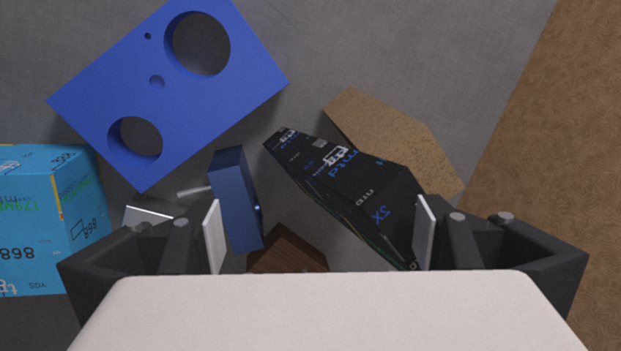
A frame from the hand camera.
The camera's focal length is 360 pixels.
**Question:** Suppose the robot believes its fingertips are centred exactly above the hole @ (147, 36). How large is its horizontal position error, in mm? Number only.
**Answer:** 117

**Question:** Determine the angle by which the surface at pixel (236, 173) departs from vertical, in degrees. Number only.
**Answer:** 89

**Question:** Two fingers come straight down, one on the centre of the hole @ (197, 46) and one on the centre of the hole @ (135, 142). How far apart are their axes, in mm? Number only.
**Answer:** 88

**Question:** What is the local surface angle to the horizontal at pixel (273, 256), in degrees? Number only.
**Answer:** 0

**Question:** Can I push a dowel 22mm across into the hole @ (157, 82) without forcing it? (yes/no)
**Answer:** no

